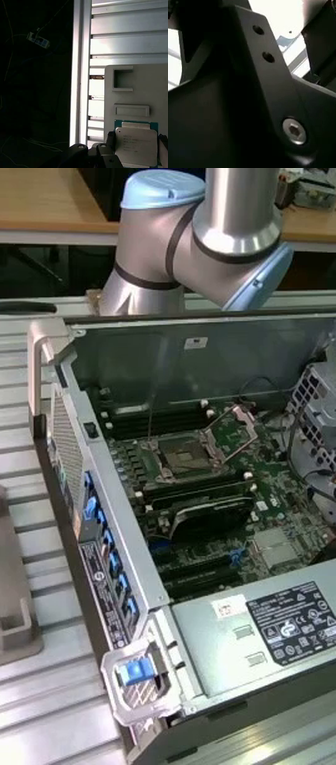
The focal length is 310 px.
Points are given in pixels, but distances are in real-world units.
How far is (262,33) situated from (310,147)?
38 millimetres

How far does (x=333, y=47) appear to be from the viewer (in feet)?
0.457

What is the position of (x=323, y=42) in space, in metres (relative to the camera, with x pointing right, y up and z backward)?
(0.035, 0.020, -0.148)

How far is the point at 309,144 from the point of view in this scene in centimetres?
7.3

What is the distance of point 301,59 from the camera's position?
0.312 metres

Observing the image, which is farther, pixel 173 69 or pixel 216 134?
pixel 173 69

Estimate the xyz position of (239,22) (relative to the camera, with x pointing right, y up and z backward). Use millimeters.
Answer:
(-4, 18, -90)

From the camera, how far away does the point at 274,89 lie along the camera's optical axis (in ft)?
0.257

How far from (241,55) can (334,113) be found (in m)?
0.034

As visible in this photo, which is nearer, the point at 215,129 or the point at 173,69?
the point at 215,129

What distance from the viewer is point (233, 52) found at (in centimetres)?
8.7

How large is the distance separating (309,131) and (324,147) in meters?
0.011

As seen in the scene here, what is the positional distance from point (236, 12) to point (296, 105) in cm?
3.4

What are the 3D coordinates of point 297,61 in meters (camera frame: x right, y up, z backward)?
(0.046, 0.024, -0.313)

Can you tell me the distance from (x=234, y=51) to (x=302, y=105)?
0.94 inches

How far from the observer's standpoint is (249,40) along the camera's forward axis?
8.6 centimetres

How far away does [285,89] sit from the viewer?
8.1 cm

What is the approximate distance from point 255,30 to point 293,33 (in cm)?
7.5

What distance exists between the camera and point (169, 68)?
327 millimetres

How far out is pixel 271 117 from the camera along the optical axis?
71 mm
